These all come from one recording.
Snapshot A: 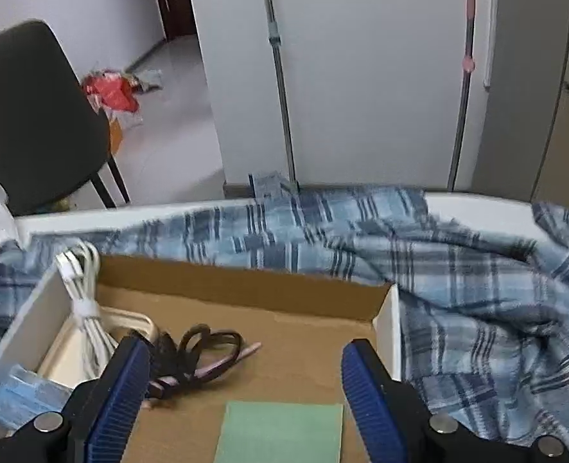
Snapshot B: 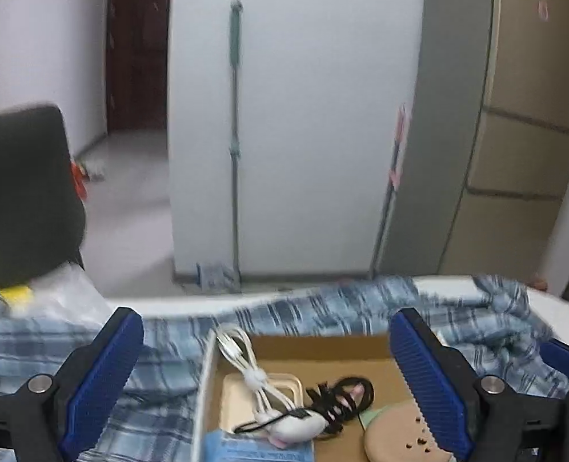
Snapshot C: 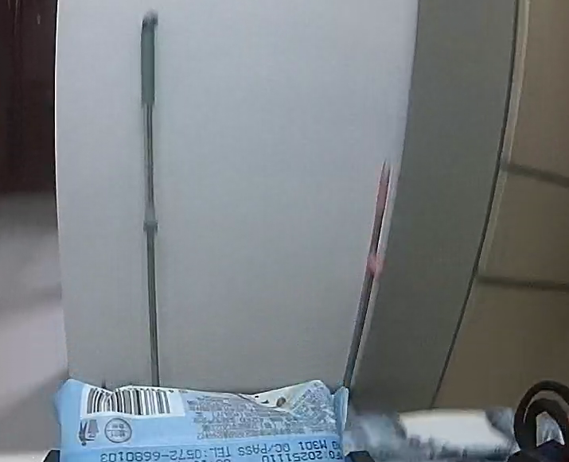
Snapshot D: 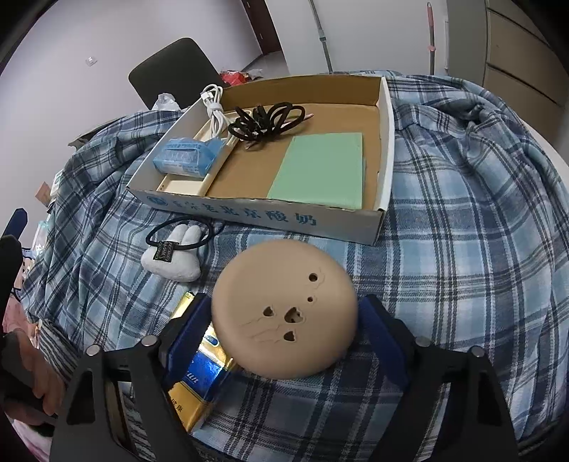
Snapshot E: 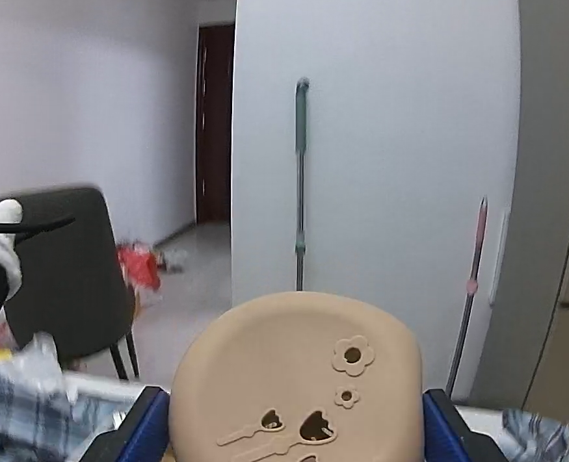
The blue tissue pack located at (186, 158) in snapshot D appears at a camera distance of 7.5 in.
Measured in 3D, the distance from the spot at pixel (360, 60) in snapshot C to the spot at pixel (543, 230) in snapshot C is 25.7 in.
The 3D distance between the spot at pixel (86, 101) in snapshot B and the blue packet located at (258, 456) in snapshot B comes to 144.6 in.
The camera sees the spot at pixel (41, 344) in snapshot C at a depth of 70.5 in.
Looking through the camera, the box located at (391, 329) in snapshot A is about 8.5 in away.
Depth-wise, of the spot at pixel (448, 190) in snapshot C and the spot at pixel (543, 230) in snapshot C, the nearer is the spot at pixel (543, 230) in snapshot C.
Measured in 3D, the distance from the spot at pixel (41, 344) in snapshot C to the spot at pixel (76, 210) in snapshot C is 34.8 in.
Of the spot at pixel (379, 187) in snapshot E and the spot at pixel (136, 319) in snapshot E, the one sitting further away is the spot at pixel (136, 319) in snapshot E.
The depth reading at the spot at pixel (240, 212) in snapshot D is 5.8 in.
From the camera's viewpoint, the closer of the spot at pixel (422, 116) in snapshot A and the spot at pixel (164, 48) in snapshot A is the spot at pixel (422, 116) in snapshot A.
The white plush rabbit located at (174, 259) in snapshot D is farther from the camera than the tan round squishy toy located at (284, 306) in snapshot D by 1.1 in.
